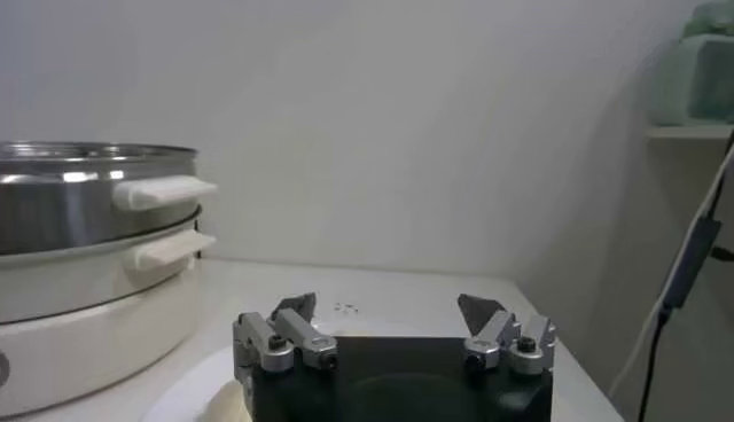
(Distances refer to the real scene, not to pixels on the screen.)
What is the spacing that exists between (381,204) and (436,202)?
9.6cm

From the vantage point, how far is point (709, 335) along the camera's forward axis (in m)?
0.67

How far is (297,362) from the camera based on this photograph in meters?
0.15

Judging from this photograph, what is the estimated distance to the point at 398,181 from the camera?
65.0 centimetres

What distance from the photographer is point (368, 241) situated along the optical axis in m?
0.67

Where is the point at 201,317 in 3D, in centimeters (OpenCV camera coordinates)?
(-23.2, 14.2, 51.0)

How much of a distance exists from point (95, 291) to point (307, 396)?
0.28 metres

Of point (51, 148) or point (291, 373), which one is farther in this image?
point (51, 148)

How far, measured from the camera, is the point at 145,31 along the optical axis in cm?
63.9

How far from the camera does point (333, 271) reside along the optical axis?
0.69 metres

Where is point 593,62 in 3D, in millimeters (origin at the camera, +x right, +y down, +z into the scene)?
(354, -239, 594)

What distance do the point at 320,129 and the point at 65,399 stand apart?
47.6cm

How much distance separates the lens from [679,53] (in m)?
0.56

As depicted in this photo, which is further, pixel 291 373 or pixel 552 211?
pixel 552 211

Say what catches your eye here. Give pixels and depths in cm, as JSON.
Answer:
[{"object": "steamer", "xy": [82, 205], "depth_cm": 29.8}]

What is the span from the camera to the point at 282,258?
69.3 cm

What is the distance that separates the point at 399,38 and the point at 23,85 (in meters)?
0.68

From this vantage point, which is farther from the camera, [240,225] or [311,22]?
[240,225]
